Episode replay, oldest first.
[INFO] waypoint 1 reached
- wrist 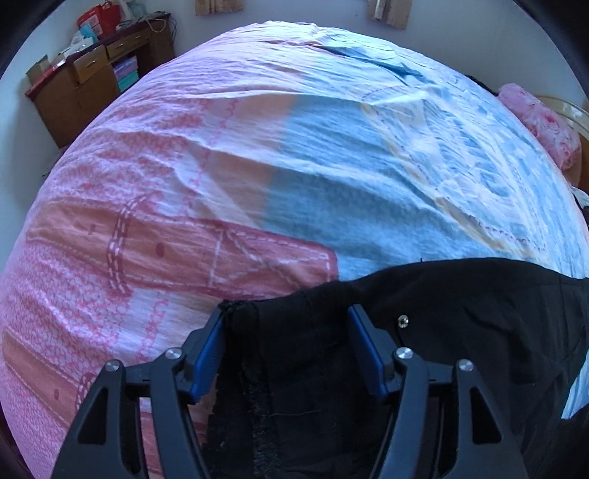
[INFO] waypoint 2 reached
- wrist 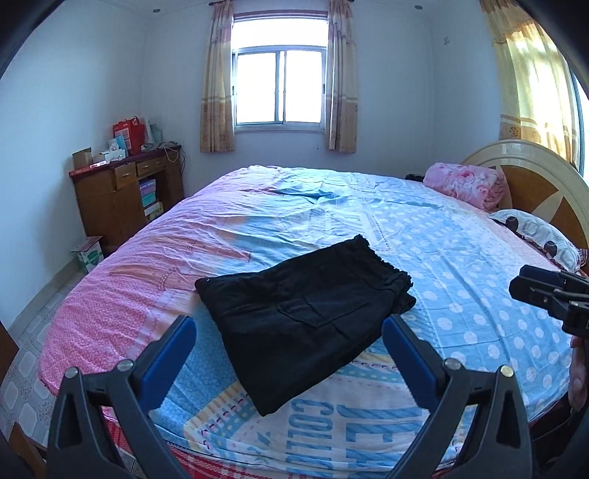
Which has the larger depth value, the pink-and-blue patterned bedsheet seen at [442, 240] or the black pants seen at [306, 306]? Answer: the pink-and-blue patterned bedsheet
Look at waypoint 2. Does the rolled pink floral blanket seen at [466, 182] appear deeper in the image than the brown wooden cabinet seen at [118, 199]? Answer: no
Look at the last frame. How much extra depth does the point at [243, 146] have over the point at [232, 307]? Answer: 1.893 meters
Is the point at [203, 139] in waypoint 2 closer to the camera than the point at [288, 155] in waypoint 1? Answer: no
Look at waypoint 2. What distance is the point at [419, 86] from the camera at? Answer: 1.653 meters
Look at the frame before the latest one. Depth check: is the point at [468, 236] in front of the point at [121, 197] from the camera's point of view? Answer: no
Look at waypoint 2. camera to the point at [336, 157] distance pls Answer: 2.171 meters
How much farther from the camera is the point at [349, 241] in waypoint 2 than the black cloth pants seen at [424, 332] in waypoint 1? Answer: 0.304 meters
